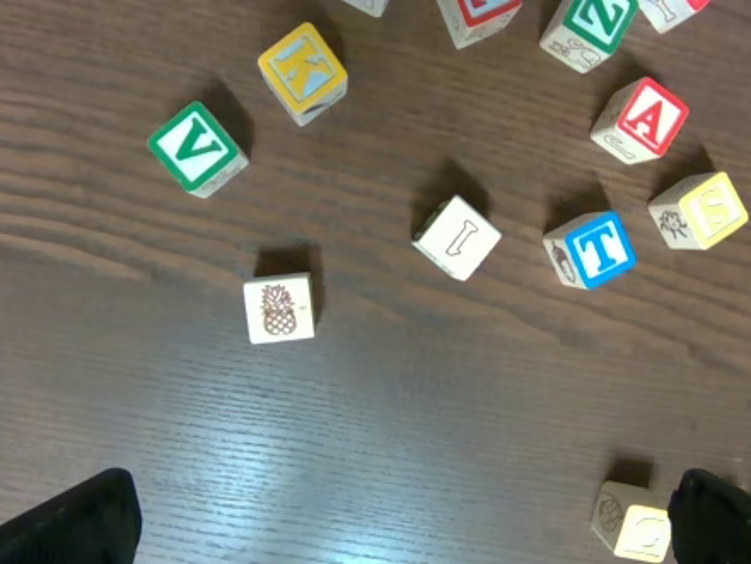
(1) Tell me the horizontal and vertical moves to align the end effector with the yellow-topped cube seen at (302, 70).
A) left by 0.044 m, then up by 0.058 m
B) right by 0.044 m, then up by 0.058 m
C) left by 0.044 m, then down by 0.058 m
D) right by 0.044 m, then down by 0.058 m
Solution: A
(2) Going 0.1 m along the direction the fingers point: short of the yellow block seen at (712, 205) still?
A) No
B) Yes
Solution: B
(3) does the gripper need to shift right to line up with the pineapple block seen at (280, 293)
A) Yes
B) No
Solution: B
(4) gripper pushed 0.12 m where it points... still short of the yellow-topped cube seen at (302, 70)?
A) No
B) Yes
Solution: B
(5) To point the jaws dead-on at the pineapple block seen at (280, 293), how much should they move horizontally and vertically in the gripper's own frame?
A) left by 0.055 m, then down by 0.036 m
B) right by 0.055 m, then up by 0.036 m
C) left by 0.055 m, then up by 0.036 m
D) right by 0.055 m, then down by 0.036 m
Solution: A
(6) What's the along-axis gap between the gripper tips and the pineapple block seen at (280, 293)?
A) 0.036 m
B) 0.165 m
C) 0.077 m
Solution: B
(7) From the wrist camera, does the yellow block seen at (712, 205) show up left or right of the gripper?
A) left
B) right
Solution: B
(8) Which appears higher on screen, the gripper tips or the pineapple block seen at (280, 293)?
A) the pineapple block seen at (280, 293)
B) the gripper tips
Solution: A
